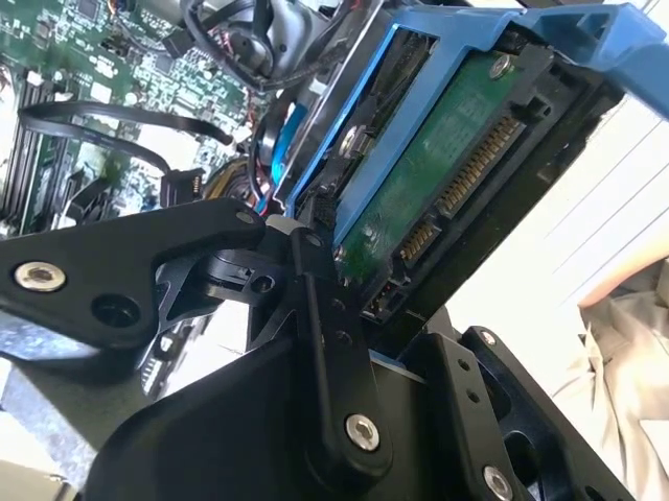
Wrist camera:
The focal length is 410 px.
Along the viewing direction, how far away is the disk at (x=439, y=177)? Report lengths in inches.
Approximately 4.0 inches

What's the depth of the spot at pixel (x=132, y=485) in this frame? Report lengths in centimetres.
Approximately 5.0 centimetres

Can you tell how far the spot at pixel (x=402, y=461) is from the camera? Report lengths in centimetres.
Approximately 7.2 centimetres

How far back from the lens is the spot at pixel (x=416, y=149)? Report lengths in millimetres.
Approximately 116 millimetres

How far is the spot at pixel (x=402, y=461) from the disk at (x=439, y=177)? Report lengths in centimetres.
Approximately 6.3 centimetres

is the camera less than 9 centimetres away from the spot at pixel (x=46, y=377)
Yes

